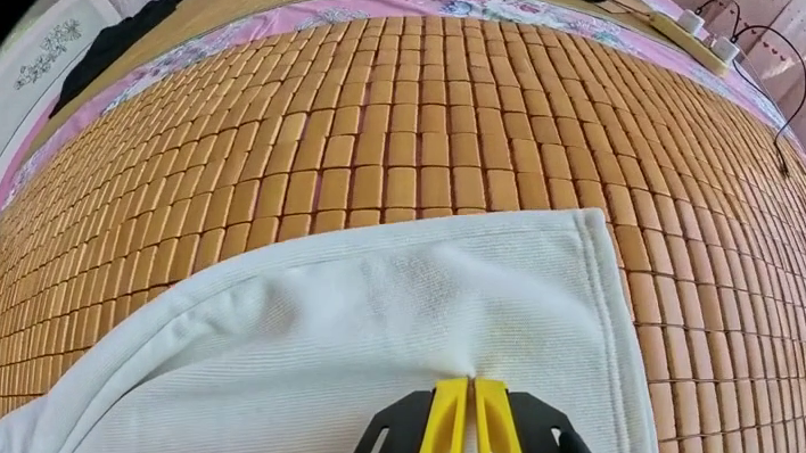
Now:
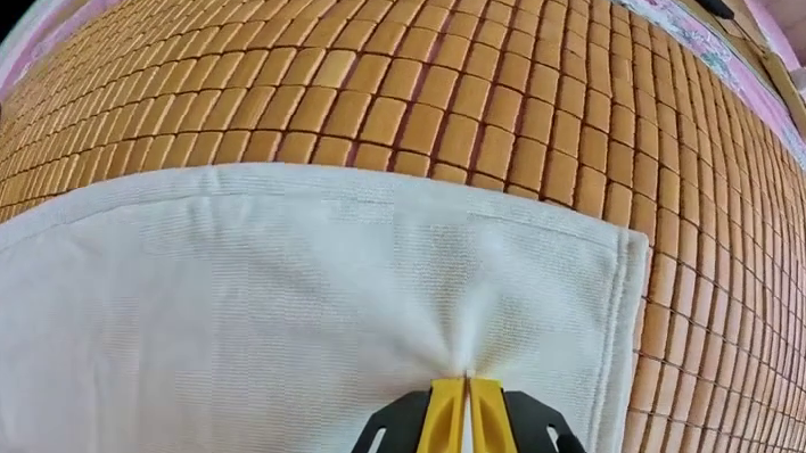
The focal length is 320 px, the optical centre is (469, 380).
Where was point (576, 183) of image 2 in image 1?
[512, 153]
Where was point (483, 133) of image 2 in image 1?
[421, 142]
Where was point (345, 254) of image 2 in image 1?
[328, 249]
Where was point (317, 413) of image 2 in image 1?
[325, 395]
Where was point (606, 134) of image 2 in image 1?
[526, 113]
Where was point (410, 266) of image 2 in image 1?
[386, 244]
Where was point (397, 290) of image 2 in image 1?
[379, 265]
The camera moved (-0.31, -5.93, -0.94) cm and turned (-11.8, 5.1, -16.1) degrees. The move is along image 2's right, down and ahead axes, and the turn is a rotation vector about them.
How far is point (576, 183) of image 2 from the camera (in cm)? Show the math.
Match in image 1: (512, 153)
Lens distortion: too large to triangulate
Depth ~ 16.4 cm
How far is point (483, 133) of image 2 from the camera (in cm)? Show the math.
Match in image 1: (421, 142)
Lens distortion: too large to triangulate
Depth ~ 14.6 cm
